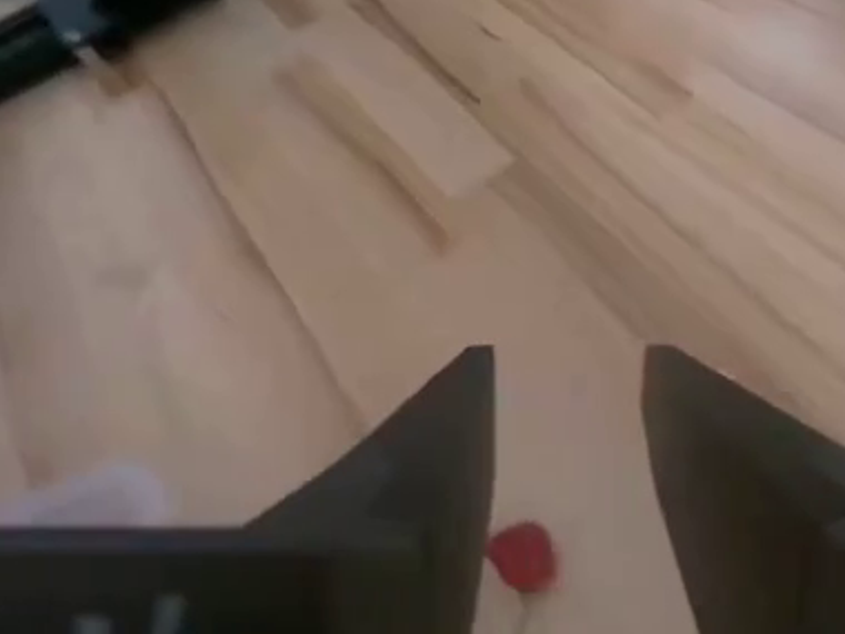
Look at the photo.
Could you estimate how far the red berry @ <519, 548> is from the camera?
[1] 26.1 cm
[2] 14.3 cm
[1] 26.1 cm
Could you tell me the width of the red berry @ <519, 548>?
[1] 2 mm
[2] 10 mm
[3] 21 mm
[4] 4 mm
[3] 21 mm
